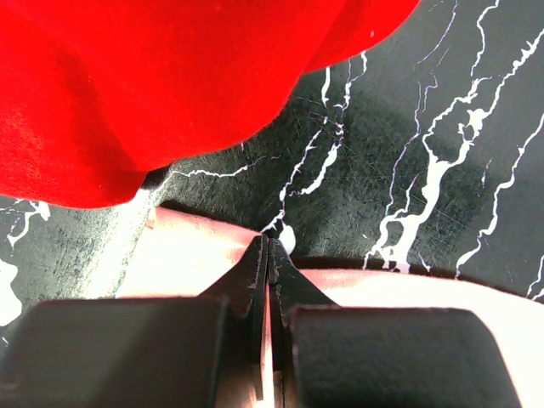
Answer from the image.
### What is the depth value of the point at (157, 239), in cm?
14.7 centimeters

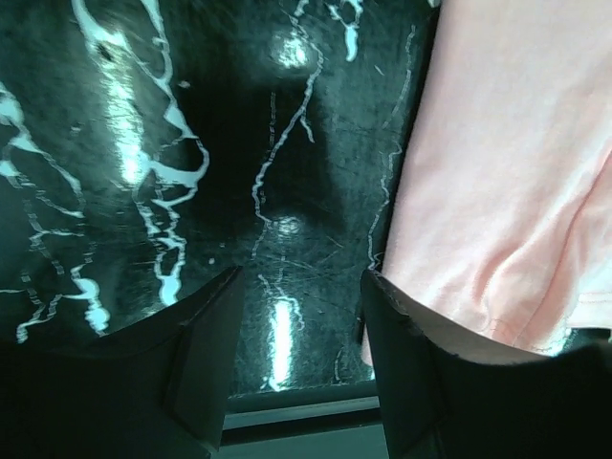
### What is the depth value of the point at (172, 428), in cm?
7.5 centimeters

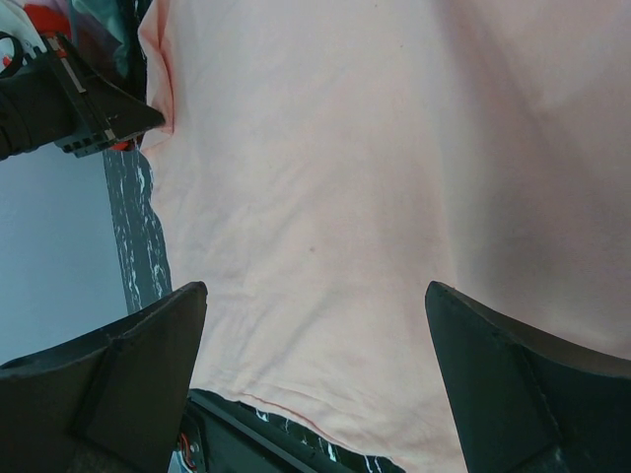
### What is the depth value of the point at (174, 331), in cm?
11.6 centimeters

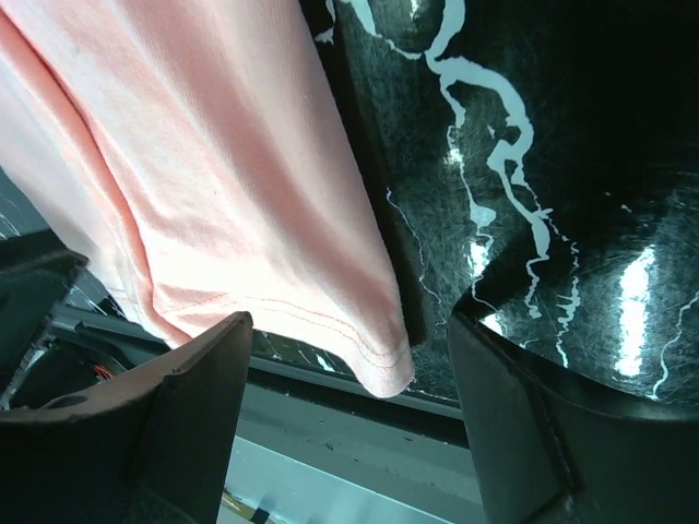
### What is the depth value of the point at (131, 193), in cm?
16.5 centimeters

